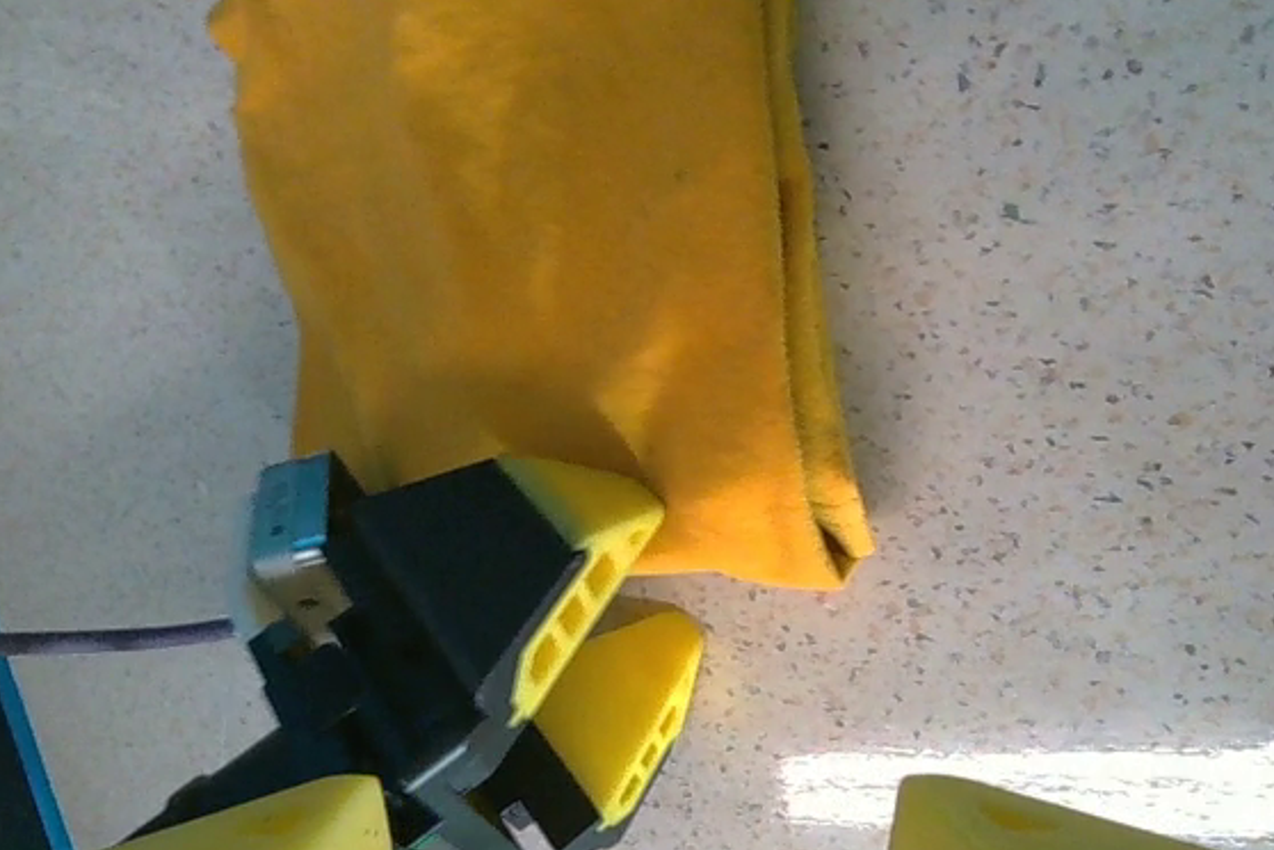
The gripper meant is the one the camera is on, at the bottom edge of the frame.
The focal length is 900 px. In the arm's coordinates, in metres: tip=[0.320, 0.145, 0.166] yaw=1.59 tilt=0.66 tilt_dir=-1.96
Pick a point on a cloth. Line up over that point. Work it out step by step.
Cloth: pixel (521, 145)
Spot straight below the gripper: (1002, 515)
Gap right in the picture: about -0.123 m
Gap up in the picture: about 0.092 m
Picture right, in the arm's axes = (cos(yaw), sin(yaw)) = (cos(1.59), sin(1.59)) = (-0.019, 1.000)
Picture up, in the arm's axes = (-sin(yaw), cos(yaw)) = (-1.000, -0.019)
Move = gap right * picture right + gap up * picture up = -0.123 * (-0.019, 1.000) + 0.092 * (-1.000, -0.019) = (-0.090, -0.125) m
New position = tip + move = (0.320, 0.145) + (-0.090, -0.125) = (0.230, 0.020) m
Distance to move = sqrt((-0.090)^2 + (-0.125)^2) = 0.154 m
Lined up before the move (within 0.02 m)? 0.154 >= 0.02, so no
